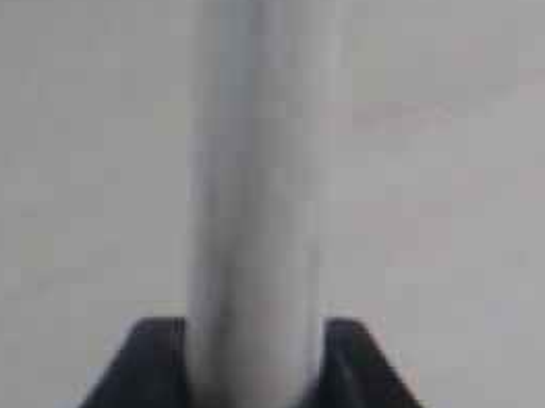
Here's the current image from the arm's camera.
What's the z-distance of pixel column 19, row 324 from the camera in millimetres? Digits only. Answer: 245
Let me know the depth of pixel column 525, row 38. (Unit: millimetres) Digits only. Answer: 247
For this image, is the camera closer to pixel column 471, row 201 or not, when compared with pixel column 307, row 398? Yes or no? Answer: no
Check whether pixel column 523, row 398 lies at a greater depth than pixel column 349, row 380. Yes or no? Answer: yes
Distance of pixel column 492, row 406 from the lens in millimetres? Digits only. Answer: 252
